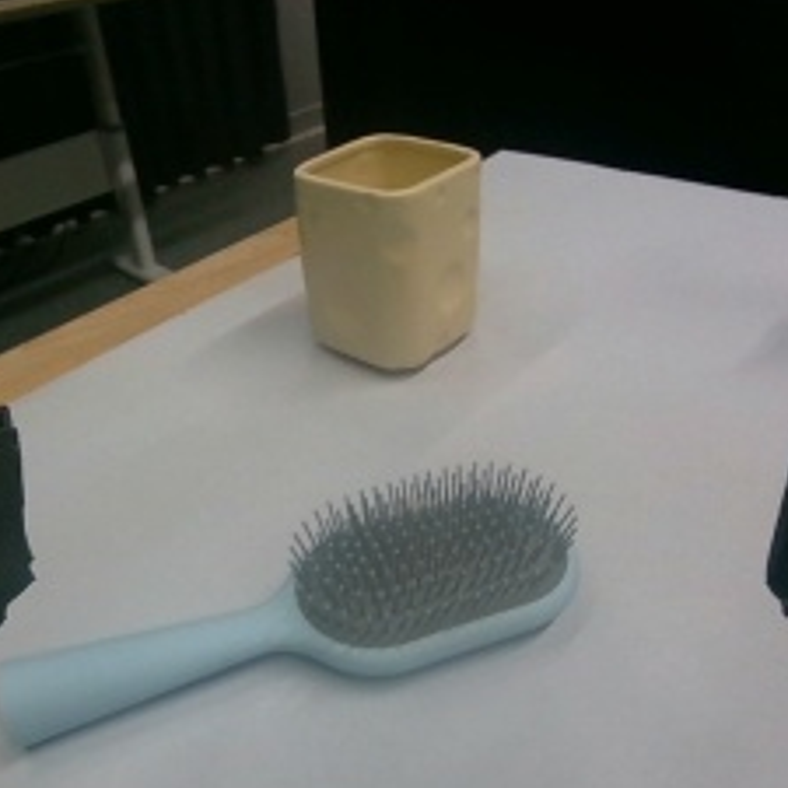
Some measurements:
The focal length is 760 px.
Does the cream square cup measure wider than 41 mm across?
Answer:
Yes.
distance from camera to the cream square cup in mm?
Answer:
The cream square cup has a depth from the camera of 390 mm.
